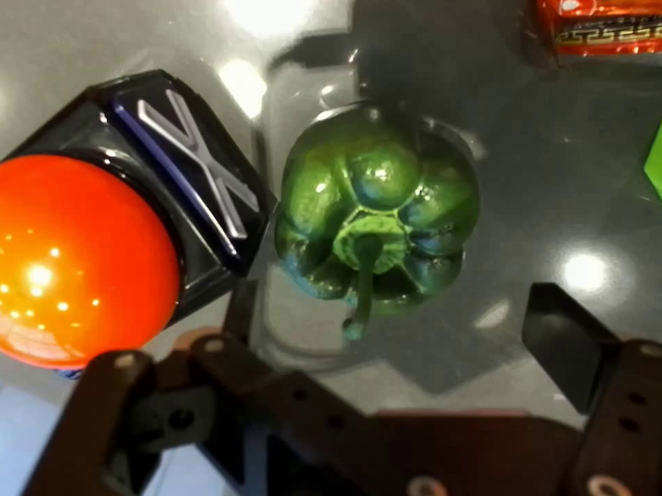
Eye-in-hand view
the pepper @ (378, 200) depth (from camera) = 192 mm
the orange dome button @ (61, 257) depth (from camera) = 175 mm
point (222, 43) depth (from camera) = 242 mm
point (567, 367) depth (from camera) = 141 mm
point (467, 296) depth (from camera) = 292 mm
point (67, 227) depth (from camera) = 175 mm
